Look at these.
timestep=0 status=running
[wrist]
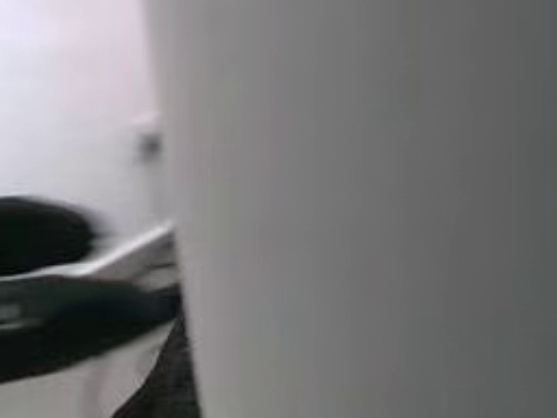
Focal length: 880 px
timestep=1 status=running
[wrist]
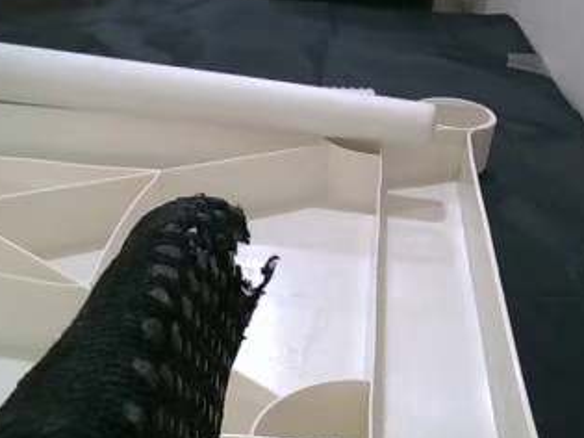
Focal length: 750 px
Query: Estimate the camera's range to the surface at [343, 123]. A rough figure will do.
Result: 40 cm
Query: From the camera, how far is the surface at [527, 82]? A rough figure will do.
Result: 59 cm
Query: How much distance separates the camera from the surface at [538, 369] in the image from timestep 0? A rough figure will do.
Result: 5 cm
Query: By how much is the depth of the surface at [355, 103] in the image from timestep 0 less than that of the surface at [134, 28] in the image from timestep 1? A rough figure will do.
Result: 64 cm
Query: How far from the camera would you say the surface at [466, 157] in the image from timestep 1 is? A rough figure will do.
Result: 40 cm
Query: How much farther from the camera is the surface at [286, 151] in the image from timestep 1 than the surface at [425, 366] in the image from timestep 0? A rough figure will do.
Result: 34 cm
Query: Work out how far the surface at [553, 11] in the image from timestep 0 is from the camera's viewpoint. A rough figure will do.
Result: 4 cm
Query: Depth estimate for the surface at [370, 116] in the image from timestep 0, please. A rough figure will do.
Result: 5 cm
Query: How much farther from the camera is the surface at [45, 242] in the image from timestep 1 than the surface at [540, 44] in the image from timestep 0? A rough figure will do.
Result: 31 cm
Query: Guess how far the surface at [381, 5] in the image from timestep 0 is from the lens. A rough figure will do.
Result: 5 cm
